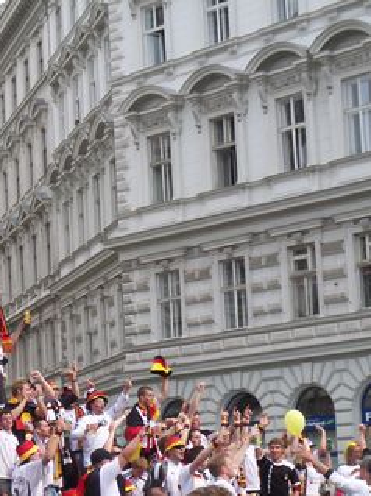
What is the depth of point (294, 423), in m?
17.16
